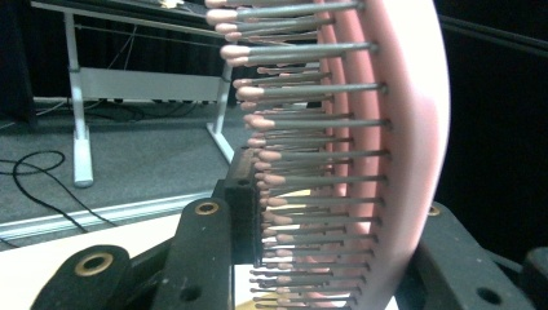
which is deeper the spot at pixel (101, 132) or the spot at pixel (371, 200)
The spot at pixel (101, 132).
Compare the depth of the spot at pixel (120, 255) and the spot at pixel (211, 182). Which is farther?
The spot at pixel (211, 182).
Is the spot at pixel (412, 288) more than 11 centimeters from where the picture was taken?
No.
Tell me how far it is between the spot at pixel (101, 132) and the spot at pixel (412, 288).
179.8 centimeters.
